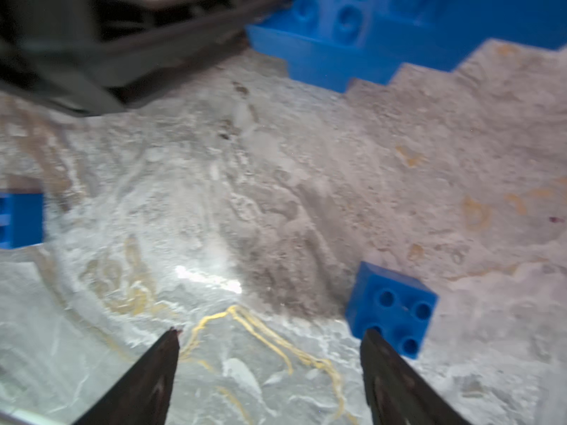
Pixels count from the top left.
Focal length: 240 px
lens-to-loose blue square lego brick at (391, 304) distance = 12 cm
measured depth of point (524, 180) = 13 cm
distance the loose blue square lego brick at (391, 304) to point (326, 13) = 12 cm
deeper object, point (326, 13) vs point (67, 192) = Point (67, 192)
